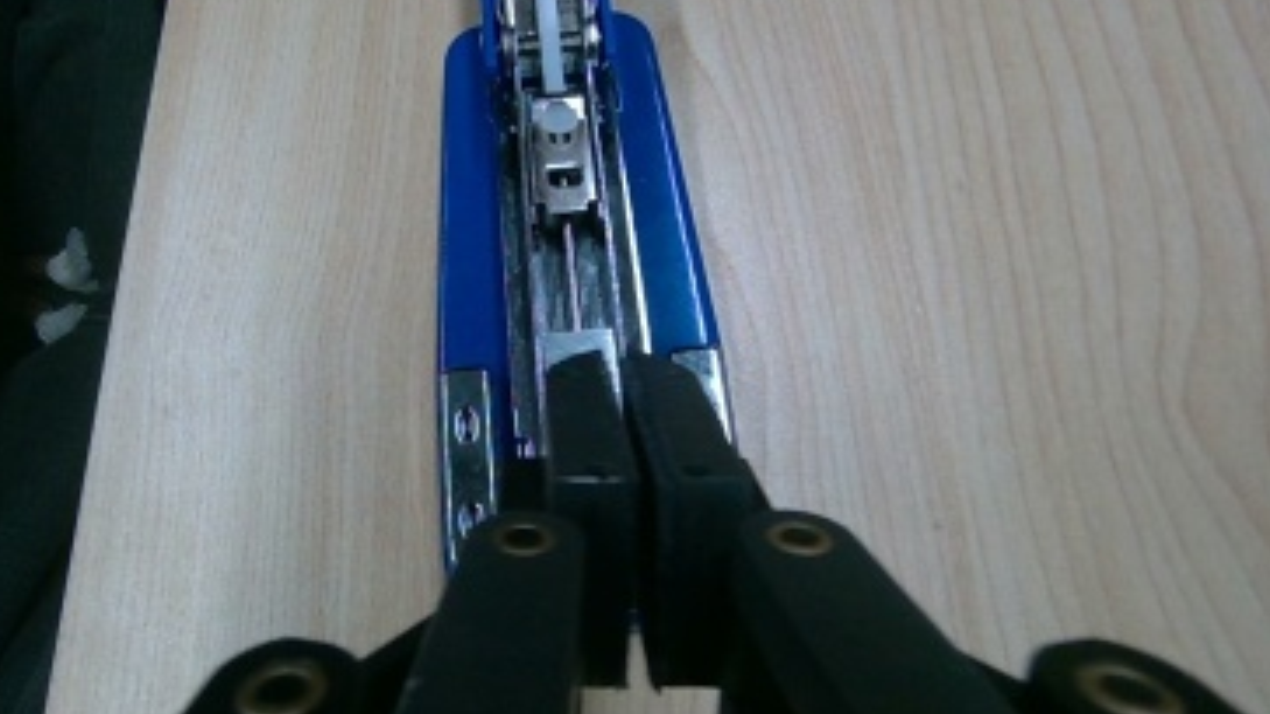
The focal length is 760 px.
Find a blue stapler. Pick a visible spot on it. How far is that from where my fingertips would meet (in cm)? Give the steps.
Where the fingertips would meet: pixel (607, 411), depth ≈ 11.2 cm
Blue stapler: pixel (572, 264), depth ≈ 13.7 cm
Forward = object depth - fingertip depth = 13.7 - 11.2 = 2.5 cm
Right of the fingertips ≈ -0.4 cm
Down from the fingertips ≈ -2.5 cm
Distance = √(forward² + right² + down²) = √(2.5² + (-0.4)² + (-2.5)²) = 3.6 cm
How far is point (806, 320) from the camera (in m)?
0.161
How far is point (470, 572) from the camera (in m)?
0.065
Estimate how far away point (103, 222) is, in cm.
25.7
